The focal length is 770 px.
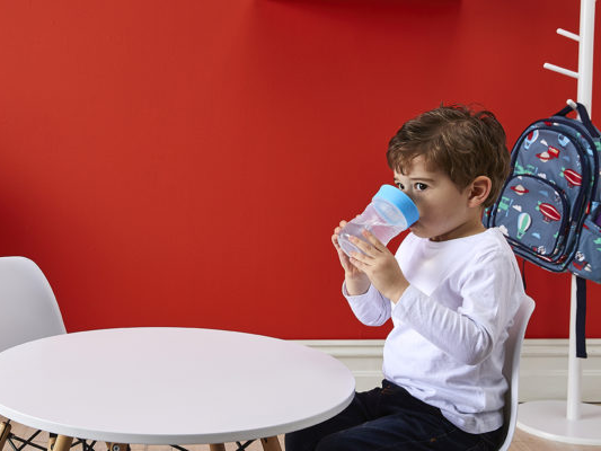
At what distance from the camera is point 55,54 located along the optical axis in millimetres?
2516

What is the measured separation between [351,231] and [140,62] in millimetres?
1431

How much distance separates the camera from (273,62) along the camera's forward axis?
8.43 ft

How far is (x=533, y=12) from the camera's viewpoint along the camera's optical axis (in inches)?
103

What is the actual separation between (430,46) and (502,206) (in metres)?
0.61

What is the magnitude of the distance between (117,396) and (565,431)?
175cm

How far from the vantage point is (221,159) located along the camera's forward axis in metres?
2.59

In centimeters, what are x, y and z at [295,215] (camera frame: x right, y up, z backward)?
(-2, 3, -263)

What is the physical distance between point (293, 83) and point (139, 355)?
1.48 m

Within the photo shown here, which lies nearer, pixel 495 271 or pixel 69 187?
pixel 495 271

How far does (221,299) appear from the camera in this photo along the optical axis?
263 centimetres

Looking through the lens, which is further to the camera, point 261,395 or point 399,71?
point 399,71

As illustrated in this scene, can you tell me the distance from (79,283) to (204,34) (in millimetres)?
931

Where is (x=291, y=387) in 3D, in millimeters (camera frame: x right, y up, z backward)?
(-14, -243, -1156)

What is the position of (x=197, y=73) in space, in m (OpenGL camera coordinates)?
(-0.34, 0.50, -2.55)

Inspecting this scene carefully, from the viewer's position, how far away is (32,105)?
252cm

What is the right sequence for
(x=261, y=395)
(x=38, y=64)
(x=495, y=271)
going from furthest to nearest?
(x=38, y=64) → (x=495, y=271) → (x=261, y=395)

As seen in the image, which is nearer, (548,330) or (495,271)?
(495,271)

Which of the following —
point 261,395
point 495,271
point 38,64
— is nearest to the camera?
point 261,395

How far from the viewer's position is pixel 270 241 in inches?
104

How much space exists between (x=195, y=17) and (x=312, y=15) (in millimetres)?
389

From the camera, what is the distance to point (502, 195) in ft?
8.00

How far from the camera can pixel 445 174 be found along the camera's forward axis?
1.36 m
